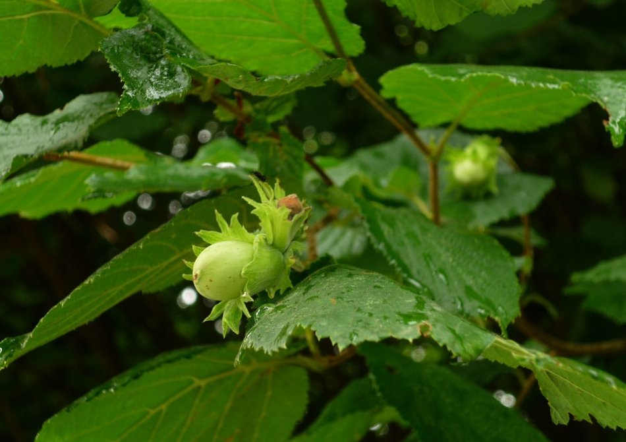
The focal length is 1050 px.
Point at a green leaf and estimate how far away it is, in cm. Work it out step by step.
Location: (360, 315)
Edge pixels: (259, 309), (492, 336)
Apparent size = √((492 - 259)² + (336 - 309)²) = 235 px
Physical size ≈ 5.3 cm
Depth = focal length × physical size / apparent size = 1050 × 5.3 / 235 = 23.7 cm
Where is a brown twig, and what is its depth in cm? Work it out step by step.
Location: (89, 159)
Edge pixels: (43, 154), (135, 165)
Apparent size = √((135 - 43)² + (165 - 154)²) = 93 px
Physical size ≈ 3.0 cm
Depth = focal length × physical size / apparent size = 1050 × 3.0 / 93 = 33.9 cm
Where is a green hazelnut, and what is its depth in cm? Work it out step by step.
Location: (222, 270)
Edge pixels: (203, 295), (242, 242)
Apparent size = √((242 - 203)² + (295 - 242)²) = 66 px
Physical size ≈ 1.6 cm
Depth = focal length × physical size / apparent size = 1050 × 1.6 / 66 = 25.5 cm
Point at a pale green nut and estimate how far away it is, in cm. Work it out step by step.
Location: (474, 167)
Edge pixels: (463, 194), (487, 136)
Apparent size = √((487 - 463)² + (194 - 136)²) = 63 px
Physical size ≈ 2.5 cm
Depth = focal length × physical size / apparent size = 1050 × 2.5 / 63 = 41.7 cm
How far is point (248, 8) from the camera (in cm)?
30.3
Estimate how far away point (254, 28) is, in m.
0.309
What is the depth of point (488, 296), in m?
0.297
